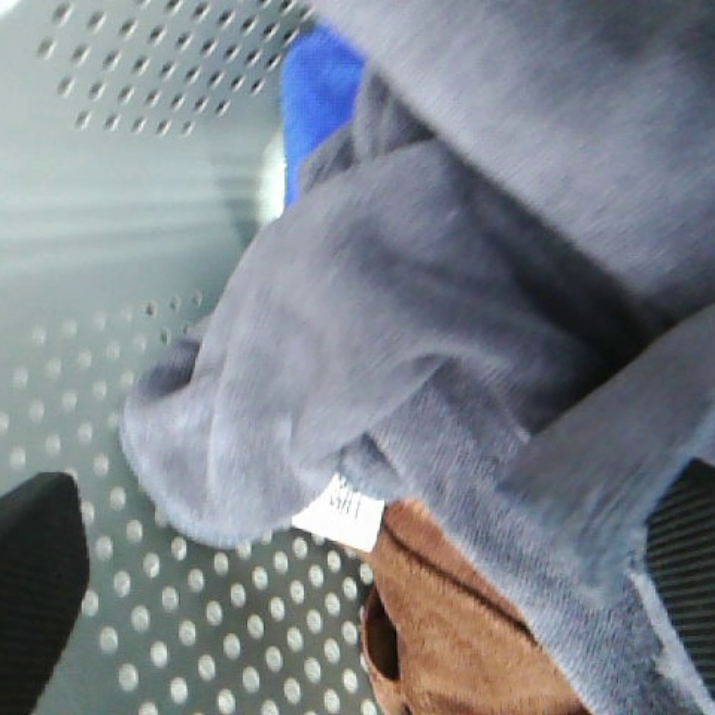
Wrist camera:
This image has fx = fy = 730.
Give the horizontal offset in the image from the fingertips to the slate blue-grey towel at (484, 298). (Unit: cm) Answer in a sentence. The left-right offset of the slate blue-grey towel at (484, 298) with respect to the end effector is 2.8 centimeters to the right.
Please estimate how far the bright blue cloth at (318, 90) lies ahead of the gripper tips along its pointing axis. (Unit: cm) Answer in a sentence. The bright blue cloth at (318, 90) lies ahead of the gripper tips, along the gripper axis, by 14.7 centimeters.
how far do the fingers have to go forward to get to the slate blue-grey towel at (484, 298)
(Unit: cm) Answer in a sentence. The remaining forward travel before the fingers are even with the slate blue-grey towel at (484, 298) is 5.1 centimeters.
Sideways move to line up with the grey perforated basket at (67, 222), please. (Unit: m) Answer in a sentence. With respect to the gripper tips, the lateral displacement of the grey perforated basket at (67, 222) is 0.095 meters to the left.
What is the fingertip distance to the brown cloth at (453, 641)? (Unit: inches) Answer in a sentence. Distance from the claw tips to the brown cloth at (453, 641) is estimated at 4.7 inches.
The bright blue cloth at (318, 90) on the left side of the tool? yes
